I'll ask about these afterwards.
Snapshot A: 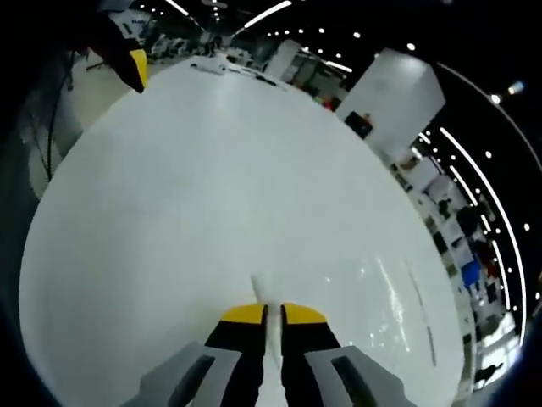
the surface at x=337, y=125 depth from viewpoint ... 84 centimeters
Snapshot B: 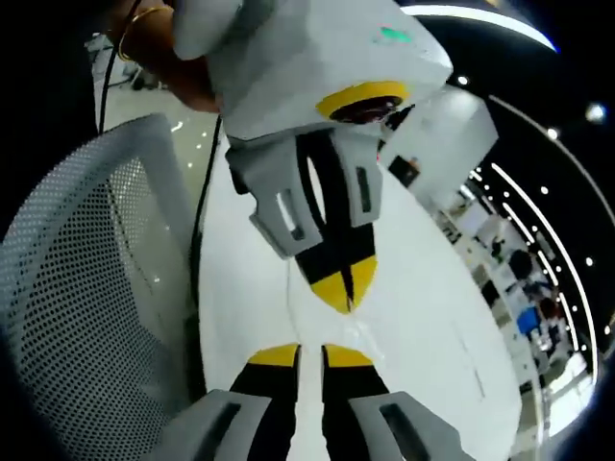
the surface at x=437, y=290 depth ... 48 centimeters
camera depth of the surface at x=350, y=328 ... 26 centimeters
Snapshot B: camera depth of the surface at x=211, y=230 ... 26 centimeters
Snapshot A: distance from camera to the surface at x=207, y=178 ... 18 centimeters
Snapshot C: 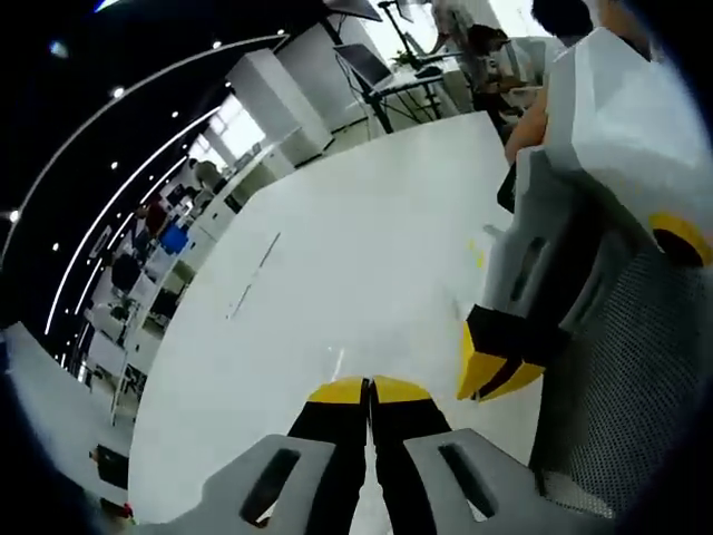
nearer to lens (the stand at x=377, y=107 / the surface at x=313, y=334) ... the surface at x=313, y=334
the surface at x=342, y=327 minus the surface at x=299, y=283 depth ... -11 centimeters
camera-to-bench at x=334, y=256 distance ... 43 centimeters
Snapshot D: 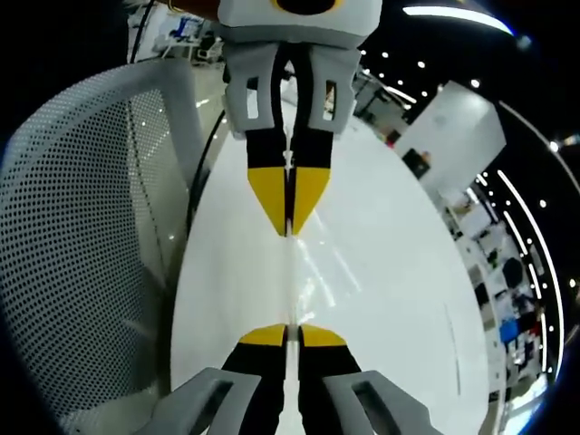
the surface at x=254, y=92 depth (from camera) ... 9 centimeters
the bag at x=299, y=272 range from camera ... 22 centimeters
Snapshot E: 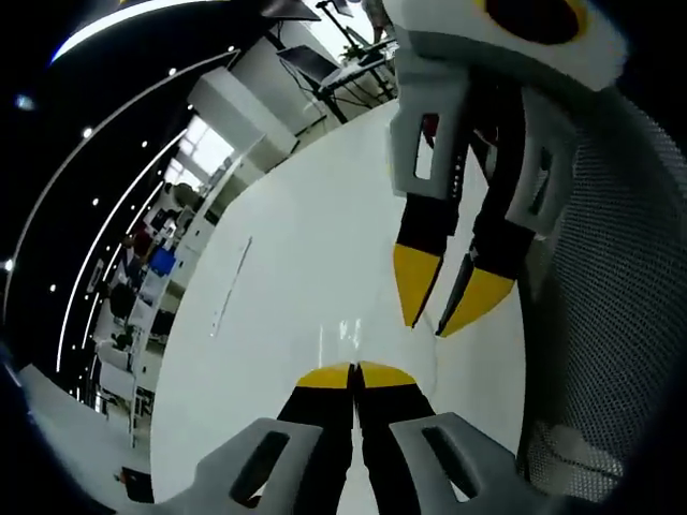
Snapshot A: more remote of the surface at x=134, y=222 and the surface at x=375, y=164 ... the surface at x=375, y=164
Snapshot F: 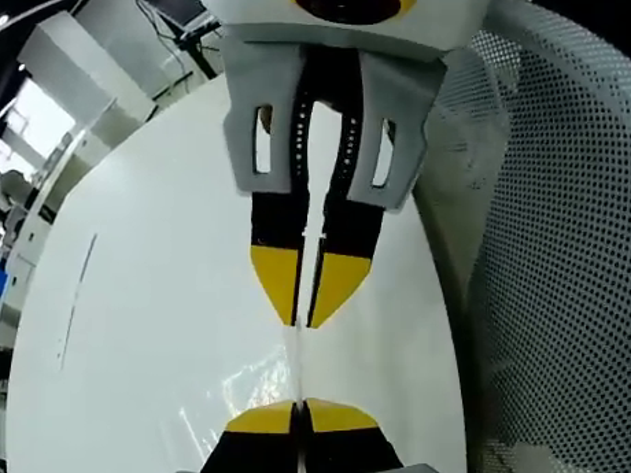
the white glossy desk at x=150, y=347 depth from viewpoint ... 27 centimeters
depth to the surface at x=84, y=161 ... 214 centimeters
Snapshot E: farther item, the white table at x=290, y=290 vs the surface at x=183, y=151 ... the surface at x=183, y=151
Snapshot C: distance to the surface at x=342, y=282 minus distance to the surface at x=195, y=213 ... -246 centimeters
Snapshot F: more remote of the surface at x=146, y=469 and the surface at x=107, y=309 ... the surface at x=107, y=309
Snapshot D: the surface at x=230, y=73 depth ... 8 centimeters
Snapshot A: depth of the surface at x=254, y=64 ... 361 centimeters
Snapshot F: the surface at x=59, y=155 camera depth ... 292 centimeters
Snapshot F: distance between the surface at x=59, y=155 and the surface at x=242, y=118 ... 480 centimeters
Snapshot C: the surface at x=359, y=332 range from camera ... 30 centimeters
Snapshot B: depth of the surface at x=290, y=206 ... 11 centimeters
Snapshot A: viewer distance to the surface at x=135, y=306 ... 8 centimeters
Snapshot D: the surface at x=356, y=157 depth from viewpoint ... 60 centimeters
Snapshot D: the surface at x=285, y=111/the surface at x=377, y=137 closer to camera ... the surface at x=285, y=111
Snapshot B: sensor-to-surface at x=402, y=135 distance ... 220 centimeters
